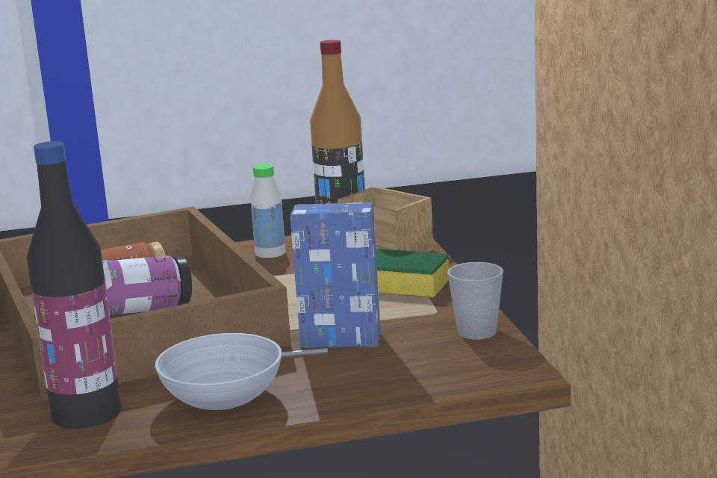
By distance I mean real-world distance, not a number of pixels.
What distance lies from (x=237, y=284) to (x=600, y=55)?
58.1cm

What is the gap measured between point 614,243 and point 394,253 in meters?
0.308

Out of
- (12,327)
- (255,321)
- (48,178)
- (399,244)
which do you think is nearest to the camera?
(48,178)

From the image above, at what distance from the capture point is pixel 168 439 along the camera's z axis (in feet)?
4.078

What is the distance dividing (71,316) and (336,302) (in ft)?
1.077

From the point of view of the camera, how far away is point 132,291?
153.2 centimetres

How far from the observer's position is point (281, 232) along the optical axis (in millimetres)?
1774

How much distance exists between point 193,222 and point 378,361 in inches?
18.43

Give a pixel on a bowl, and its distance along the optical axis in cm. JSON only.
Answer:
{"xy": [217, 367], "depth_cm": 137.1}

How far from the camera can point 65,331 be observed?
1.244 m

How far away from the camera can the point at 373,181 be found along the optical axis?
462.0cm

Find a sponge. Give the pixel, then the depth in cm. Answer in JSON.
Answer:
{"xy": [411, 272], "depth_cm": 158.0}

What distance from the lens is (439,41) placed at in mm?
4509

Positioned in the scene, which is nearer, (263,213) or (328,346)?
(328,346)

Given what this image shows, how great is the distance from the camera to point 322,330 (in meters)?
1.439

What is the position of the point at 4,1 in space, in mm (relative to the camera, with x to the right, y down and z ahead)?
(-1225, -819, 4155)

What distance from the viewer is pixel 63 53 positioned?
3.985 metres

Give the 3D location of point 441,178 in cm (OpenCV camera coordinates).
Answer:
(32.1, -23.4, 467.3)

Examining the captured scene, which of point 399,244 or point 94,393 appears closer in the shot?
point 94,393
